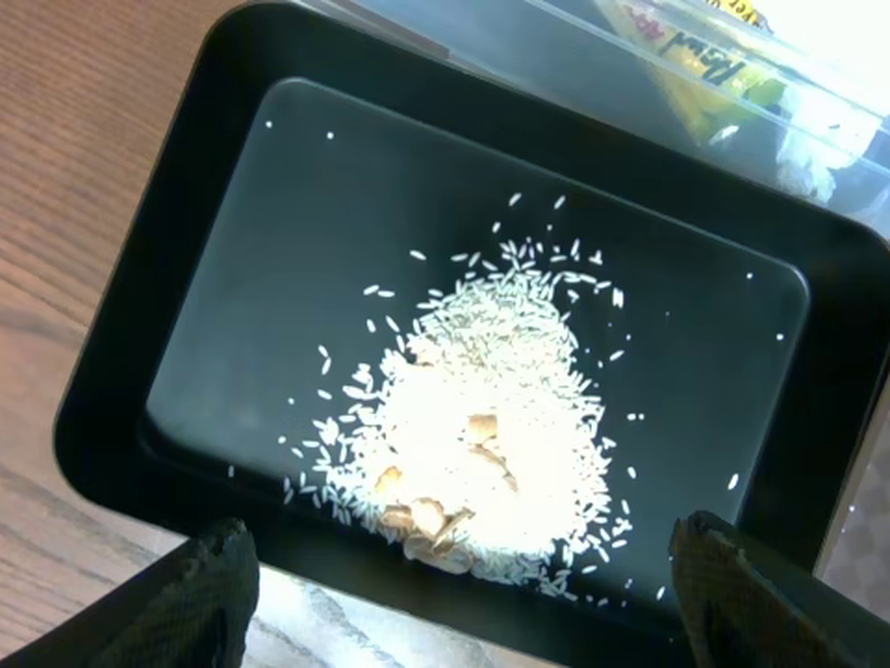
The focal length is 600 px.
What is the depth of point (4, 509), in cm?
24.0
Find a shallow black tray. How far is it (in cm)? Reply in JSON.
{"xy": [288, 214], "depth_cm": 24.6}
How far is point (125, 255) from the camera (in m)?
0.205
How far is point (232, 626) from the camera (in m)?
0.090
